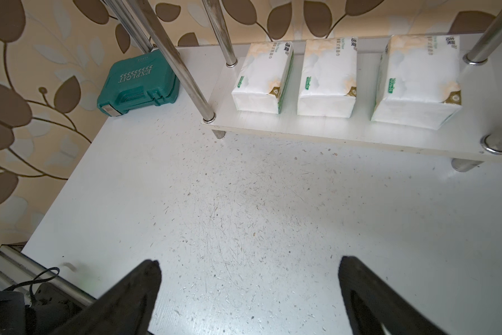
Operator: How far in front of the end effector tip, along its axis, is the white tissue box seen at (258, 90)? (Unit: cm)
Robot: 29.6 centimetres along the approach axis.
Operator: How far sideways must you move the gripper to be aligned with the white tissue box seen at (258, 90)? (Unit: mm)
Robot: Looks like 23 millimetres right.
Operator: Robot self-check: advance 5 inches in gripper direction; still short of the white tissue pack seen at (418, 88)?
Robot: Yes
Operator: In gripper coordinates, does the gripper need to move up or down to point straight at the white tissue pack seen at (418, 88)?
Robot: It's up.
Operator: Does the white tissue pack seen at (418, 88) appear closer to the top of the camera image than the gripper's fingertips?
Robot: Yes.
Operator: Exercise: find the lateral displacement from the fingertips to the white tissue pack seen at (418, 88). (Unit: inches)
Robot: 9.5 inches right or so.
